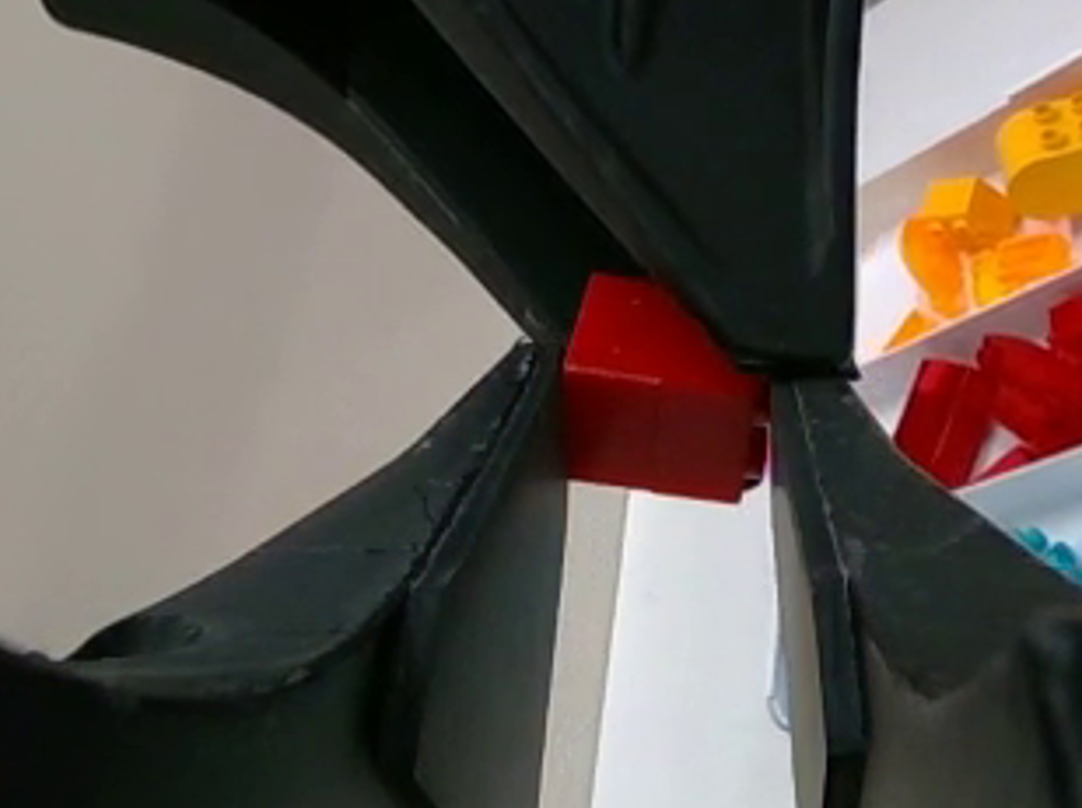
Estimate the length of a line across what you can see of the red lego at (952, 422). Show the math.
Actual size ≈ 3.7 cm
Edge pixels: (905, 405), (987, 436)
Size in the image = √((987 - 905)² + (436 - 405)²) = 88 px
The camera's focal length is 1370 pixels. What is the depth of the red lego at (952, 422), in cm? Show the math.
Depth = focal length × actual size / size in the image = 1370 × 3.7 / 88 = 57.6 cm
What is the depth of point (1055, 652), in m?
0.034
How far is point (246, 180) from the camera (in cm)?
69.6
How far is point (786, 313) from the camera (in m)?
0.132
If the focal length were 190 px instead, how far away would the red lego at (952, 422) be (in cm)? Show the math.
Depth = focal length × actual size / size in the image = 190 × 3.7 / 88 = 8.0 cm
